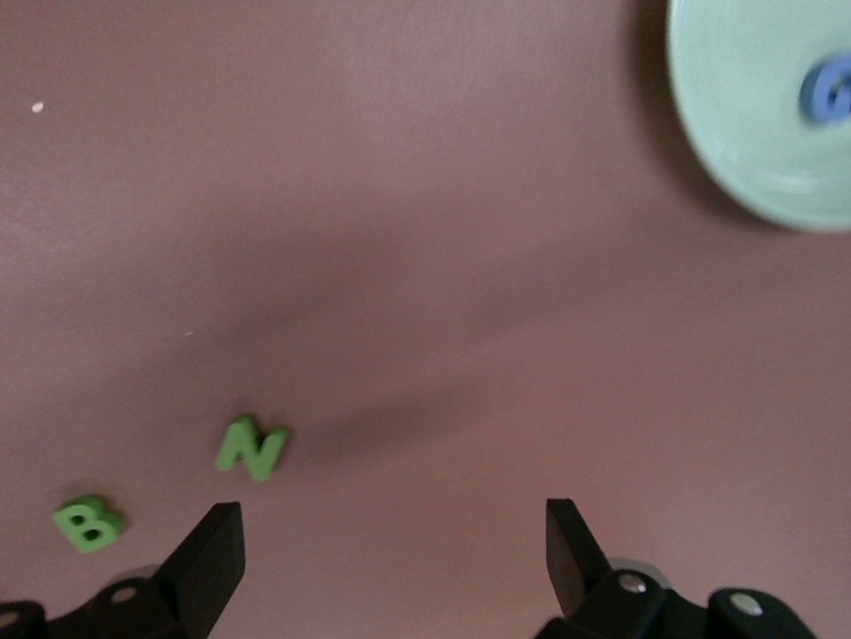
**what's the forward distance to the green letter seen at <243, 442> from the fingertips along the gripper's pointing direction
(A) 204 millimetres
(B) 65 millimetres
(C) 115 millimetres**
(C) 115 millimetres

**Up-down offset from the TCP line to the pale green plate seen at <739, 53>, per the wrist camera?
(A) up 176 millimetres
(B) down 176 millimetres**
(A) up 176 millimetres

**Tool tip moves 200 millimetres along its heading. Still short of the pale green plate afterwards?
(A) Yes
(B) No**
(B) No

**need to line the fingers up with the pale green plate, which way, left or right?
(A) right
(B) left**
(A) right

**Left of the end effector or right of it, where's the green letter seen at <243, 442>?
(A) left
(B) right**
(A) left

